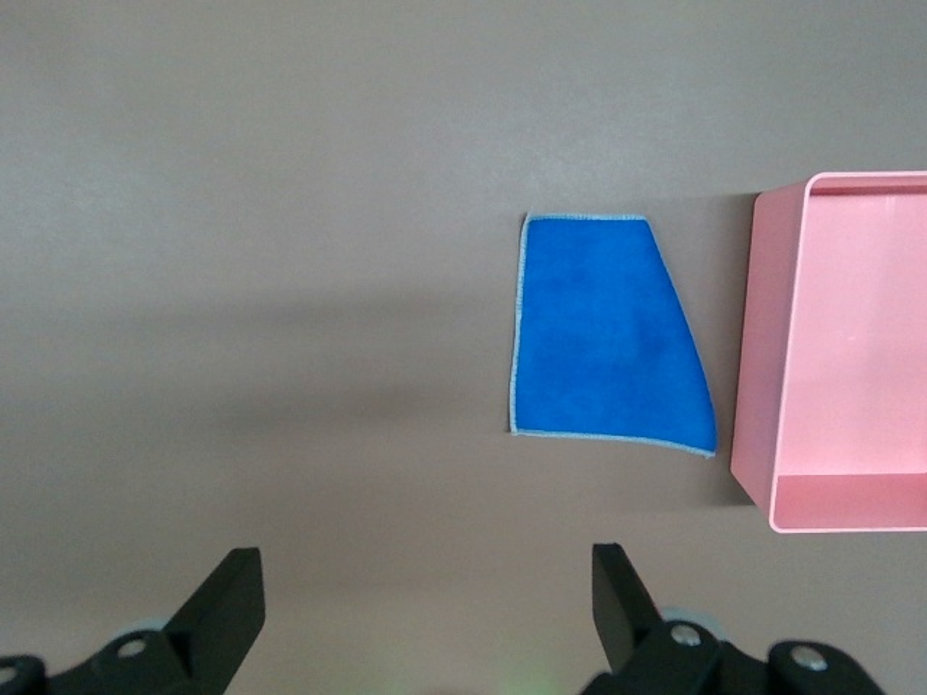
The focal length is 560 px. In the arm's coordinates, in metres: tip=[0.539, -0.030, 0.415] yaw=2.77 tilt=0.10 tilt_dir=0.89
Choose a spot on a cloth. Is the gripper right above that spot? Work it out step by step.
Cloth: pixel (604, 346)
Spot straight below the gripper: (464, 322)
Offset right in the picture: about 0.144 m
Offset up in the picture: about -0.026 m
Picture right, in the arm's axes = (cos(yaw), sin(yaw)) = (cos(2.77), sin(2.77)) = (-0.932, 0.363)
Picture up, in the arm's axes = (-sin(yaw), cos(yaw)) = (-0.363, -0.932)
Move = offset right * picture right + offset up * picture up = 0.144 * (-0.932, 0.363) + (-0.026) * (-0.363, -0.932) = (-0.125, 0.077) m
Target = tip + move = (0.539, -0.030) + (-0.125, 0.077) = (0.414, 0.047) m
Length of the move = sqrt((-0.125)^2 + 0.077^2) = 0.147 m
Lined up (within 0.02 m)? 0.147 >= 0.02, so no
